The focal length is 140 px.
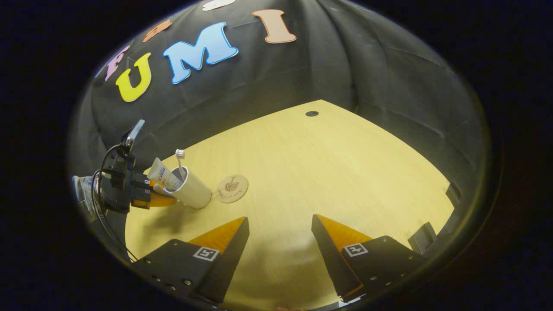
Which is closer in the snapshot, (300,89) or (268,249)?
(268,249)

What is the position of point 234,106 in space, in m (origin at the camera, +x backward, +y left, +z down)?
(-0.556, 0.168, -0.315)

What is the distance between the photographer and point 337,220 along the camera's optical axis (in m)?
0.19

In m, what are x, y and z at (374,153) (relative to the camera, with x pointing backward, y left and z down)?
(-0.272, -0.239, -0.041)

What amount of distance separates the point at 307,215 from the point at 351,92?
686mm

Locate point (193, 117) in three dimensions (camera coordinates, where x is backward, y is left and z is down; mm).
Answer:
(-539, 360, -266)

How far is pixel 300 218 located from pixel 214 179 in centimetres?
23.8

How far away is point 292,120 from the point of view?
49.3cm

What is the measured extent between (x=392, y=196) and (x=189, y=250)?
298mm

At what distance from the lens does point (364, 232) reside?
0.16 meters

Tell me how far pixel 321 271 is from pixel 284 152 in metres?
0.31

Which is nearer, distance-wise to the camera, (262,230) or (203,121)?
(262,230)

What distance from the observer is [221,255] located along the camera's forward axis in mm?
77

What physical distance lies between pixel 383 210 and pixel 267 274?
0.718 ft

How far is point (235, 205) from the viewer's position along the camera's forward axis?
0.27m

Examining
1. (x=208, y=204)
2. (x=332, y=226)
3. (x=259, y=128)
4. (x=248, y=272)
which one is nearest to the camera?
(x=332, y=226)

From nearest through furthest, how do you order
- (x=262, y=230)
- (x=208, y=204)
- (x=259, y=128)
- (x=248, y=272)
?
(x=248, y=272) → (x=262, y=230) → (x=208, y=204) → (x=259, y=128)

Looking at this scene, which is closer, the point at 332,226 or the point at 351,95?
the point at 332,226

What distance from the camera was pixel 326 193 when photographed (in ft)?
0.78

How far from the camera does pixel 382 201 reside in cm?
18.7

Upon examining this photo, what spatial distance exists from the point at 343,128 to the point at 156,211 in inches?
24.89

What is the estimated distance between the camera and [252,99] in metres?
0.55

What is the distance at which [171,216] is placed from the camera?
0.28 m
